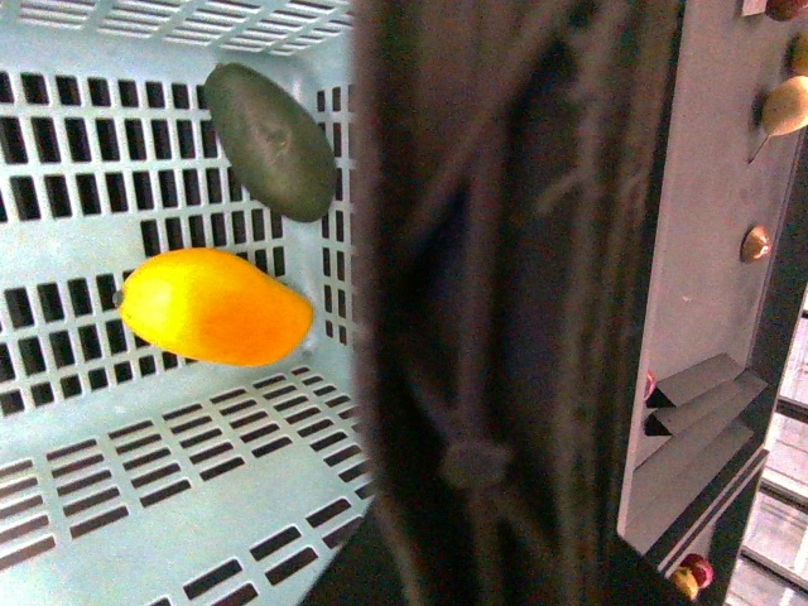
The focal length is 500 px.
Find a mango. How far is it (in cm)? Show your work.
Location: (212, 307)
Edge pixels: (127, 278), (304, 337)
Size in the image = √((304 − 127)² + (337 − 278)²) = 187 px
Real size ≈ 10.6 cm
Distance = focal length × real size ÷ size in the image = 500 × 10.6 ÷ 187 = 28.3 cm
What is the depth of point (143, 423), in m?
0.291
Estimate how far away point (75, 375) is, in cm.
27.1
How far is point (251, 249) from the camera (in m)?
0.318
